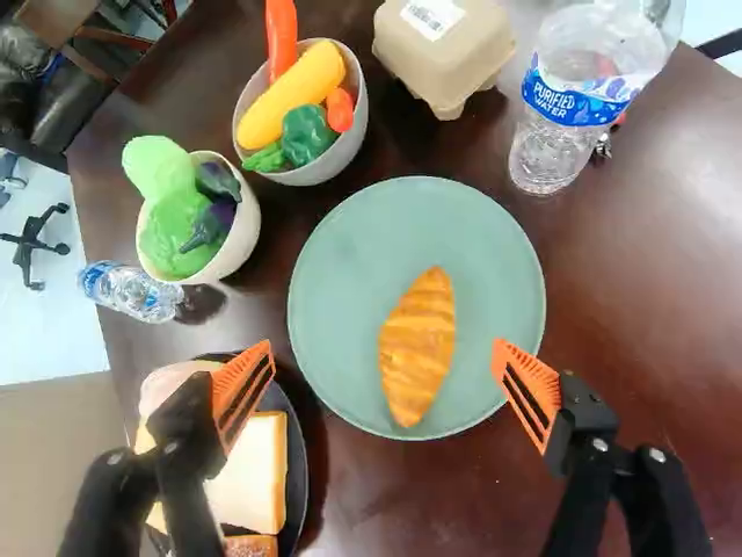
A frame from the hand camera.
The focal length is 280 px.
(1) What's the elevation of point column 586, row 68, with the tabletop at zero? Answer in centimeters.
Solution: 12.7 cm.
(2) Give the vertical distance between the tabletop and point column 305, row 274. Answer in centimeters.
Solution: 1.5 cm.
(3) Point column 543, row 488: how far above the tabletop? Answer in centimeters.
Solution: 0.0 cm.
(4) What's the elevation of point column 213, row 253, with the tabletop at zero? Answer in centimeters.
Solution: 5.7 cm.
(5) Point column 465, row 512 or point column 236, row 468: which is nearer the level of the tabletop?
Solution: Point column 465, row 512.
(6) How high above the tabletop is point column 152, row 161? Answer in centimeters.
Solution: 10.5 cm.
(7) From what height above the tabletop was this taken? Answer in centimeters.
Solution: 27.6 cm.
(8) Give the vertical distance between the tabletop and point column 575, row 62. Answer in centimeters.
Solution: 12.9 cm.
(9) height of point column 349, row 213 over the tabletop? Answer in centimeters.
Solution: 1.6 cm.
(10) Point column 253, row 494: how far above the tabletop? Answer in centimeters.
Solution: 2.1 cm.
